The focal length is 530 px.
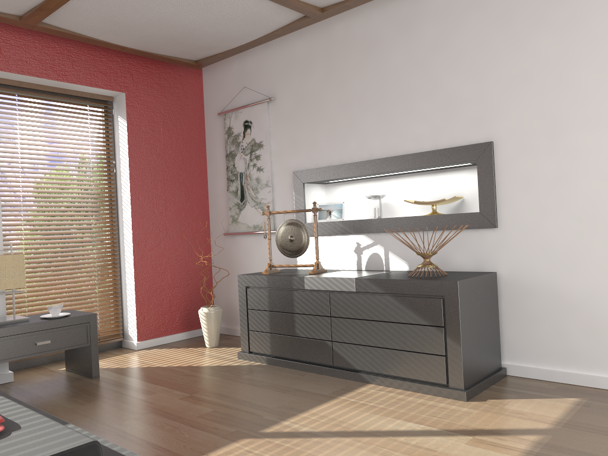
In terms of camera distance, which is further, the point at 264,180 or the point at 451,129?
the point at 264,180

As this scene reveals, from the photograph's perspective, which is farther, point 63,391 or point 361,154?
point 361,154

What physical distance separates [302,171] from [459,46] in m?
1.46

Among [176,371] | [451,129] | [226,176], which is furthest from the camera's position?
[226,176]

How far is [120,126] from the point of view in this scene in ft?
14.3

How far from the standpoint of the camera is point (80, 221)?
13.7 ft

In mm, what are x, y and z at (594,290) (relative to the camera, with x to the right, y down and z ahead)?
(1528, 326, 2768)

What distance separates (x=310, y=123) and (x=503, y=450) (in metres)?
2.69

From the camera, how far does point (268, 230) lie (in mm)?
3823

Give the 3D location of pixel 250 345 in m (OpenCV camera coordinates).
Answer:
(-0.38, 0.84, 3.74)

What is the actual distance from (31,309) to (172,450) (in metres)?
2.23

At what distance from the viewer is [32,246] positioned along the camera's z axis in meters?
3.91

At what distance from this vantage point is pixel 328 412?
2.59 metres

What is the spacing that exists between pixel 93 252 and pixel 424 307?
2755 mm

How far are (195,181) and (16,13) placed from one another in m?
1.91

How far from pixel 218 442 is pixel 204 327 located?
1.96 metres

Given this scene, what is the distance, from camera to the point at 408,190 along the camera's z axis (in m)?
3.78

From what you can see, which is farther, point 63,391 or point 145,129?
point 145,129

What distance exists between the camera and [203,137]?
488 centimetres

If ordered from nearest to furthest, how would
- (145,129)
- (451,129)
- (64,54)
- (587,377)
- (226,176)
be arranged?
(587,377) → (451,129) → (64,54) → (145,129) → (226,176)

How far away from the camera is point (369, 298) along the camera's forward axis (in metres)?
3.04

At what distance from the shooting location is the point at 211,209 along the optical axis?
4.88m

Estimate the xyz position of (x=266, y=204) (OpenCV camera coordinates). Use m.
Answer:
(-0.31, -0.19, 4.36)
